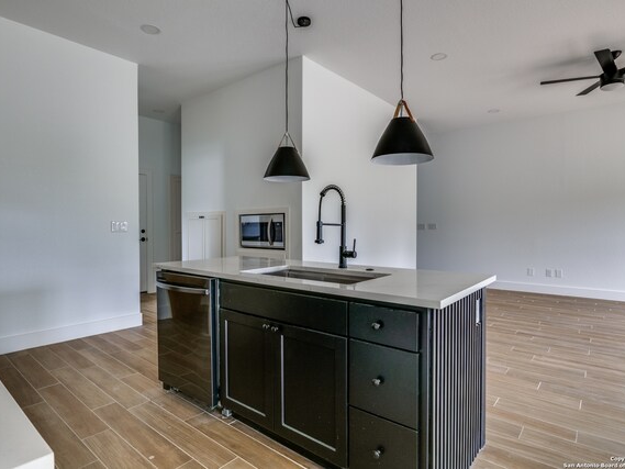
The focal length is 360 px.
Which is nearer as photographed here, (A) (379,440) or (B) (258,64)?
(A) (379,440)

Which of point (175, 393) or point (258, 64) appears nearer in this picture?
point (175, 393)

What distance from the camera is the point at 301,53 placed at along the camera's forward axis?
357 cm

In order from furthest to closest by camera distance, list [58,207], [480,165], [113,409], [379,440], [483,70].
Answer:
[480,165] → [483,70] → [58,207] → [113,409] → [379,440]

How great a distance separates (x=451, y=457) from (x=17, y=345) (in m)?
3.59

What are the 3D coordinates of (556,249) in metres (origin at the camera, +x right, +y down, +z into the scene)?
(3.87, 0.24, 5.78)

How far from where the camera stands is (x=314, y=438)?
1.65 metres

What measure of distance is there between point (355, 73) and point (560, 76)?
243cm

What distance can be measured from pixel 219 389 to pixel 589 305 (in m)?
5.26

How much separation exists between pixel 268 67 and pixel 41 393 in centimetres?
352

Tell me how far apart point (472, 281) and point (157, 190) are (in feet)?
17.4

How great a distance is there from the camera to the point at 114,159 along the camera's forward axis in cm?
376

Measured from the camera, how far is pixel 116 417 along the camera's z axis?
2.09 meters

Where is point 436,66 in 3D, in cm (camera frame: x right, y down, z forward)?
(135, -184, 395)

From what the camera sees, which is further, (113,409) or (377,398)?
(113,409)

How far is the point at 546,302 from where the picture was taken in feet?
17.2

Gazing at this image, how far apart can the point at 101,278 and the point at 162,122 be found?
320 centimetres

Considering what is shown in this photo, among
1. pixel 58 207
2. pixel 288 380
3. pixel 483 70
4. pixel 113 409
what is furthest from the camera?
pixel 483 70

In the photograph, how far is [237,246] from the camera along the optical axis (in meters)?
4.31

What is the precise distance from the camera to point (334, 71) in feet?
13.3

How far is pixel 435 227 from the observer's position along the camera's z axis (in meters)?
7.03

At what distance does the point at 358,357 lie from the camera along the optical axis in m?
1.49

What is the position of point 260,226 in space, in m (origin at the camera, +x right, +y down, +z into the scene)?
(-0.58, -0.09, 4.04)
